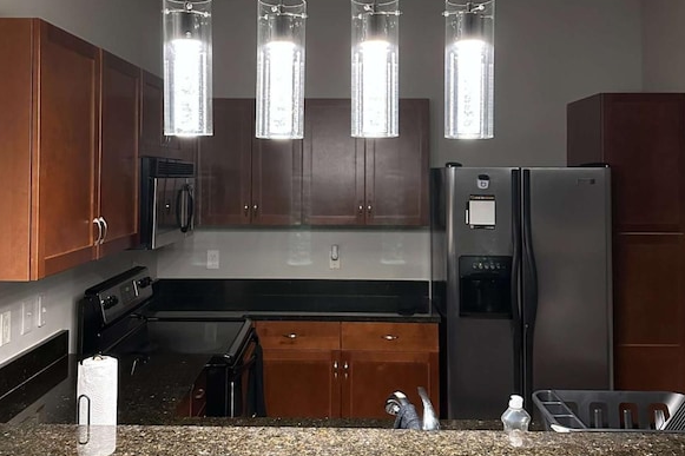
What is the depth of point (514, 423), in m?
1.883
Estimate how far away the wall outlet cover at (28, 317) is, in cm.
277.9
